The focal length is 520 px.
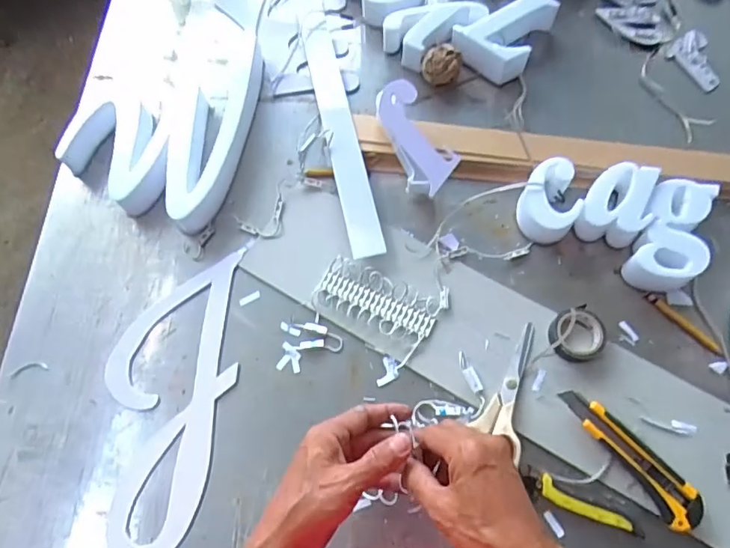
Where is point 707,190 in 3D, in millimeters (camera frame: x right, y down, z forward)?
(383, -93, 581)

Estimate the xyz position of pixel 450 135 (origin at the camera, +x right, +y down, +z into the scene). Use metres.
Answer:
(0.104, -0.167, 0.629)

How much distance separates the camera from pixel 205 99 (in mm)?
700

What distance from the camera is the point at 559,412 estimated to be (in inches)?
21.52

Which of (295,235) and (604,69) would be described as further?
(604,69)

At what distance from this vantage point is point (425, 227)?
2.084 feet

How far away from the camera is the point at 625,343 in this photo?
1.888 ft

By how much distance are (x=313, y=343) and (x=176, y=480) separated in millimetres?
198

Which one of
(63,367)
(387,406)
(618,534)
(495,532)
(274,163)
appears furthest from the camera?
(274,163)

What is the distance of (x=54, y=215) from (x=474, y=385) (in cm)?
55.8

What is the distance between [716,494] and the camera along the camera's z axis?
51.6 centimetres

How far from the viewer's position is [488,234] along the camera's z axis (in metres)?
0.624

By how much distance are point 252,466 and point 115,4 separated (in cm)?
69.2

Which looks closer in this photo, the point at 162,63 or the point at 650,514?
the point at 650,514

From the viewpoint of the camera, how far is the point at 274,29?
2.445 feet

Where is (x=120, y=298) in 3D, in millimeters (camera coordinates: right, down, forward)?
(-290, 29, 617)

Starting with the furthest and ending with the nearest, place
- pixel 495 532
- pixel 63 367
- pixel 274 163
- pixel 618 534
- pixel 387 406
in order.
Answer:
pixel 274 163
pixel 63 367
pixel 618 534
pixel 387 406
pixel 495 532

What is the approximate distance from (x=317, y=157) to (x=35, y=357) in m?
0.406

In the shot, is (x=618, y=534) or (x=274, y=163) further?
(x=274, y=163)

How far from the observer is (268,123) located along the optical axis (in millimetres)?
697

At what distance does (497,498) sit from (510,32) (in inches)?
23.00

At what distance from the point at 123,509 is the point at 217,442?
0.110 meters

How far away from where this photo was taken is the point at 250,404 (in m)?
0.567
